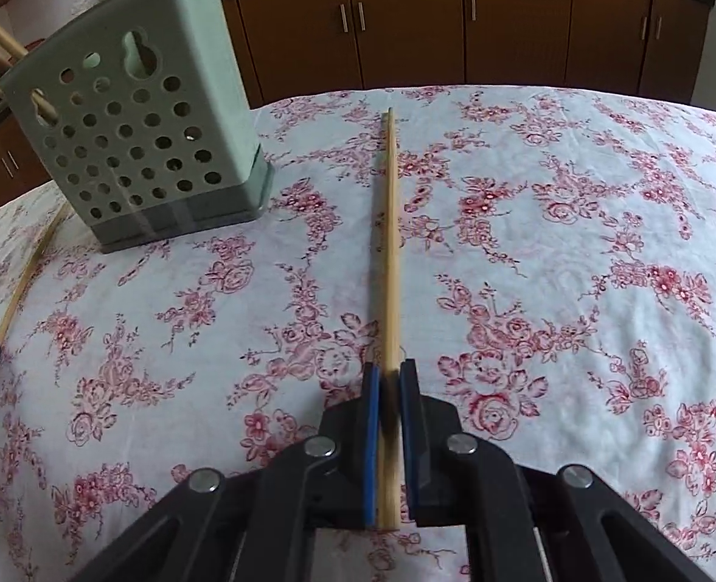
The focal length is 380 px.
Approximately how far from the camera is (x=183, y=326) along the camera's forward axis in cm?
16.3

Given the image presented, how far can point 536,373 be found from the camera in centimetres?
12.4

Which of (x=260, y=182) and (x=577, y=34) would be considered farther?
(x=577, y=34)

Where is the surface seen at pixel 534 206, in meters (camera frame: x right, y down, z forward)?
(0.094, -0.045, 0.180)

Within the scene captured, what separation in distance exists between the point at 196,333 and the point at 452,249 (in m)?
0.12

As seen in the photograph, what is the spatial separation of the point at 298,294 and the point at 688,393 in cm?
17.5

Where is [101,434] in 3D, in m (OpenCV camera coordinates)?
(-0.119, 0.065, 0.132)

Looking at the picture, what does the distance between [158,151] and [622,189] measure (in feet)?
0.88

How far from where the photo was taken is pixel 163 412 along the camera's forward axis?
137 mm

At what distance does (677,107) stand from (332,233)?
40.2cm

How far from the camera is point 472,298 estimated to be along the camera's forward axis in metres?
0.15

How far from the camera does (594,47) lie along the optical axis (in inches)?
39.26

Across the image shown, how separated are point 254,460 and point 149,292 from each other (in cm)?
11.4

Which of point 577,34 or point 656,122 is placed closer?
point 656,122

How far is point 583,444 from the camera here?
0.10 m

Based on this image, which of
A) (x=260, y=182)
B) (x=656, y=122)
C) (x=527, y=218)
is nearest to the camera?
(x=527, y=218)

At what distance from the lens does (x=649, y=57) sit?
95.7 centimetres

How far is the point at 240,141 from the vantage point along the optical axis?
0.603 feet

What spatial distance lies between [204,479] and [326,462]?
2.8cm

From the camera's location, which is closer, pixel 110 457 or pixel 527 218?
pixel 110 457

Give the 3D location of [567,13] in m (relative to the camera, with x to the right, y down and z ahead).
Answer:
(0.735, -1.011, 0.914)

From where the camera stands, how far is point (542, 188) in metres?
0.19

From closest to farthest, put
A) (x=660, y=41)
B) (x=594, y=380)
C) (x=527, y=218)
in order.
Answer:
1. (x=594, y=380)
2. (x=527, y=218)
3. (x=660, y=41)
